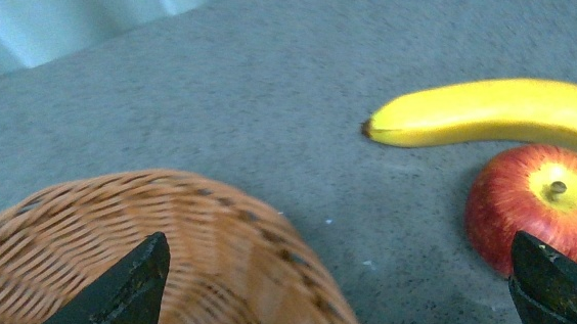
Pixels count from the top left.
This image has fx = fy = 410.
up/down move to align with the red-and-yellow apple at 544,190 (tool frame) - down by 4 centimetres
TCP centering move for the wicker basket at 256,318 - left by 3 centimetres, then down by 12 centimetres
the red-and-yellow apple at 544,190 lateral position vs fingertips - right by 11 centimetres
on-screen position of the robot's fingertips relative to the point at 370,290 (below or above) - above
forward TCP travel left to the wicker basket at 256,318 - 7 centimetres
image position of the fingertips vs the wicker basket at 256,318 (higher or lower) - higher
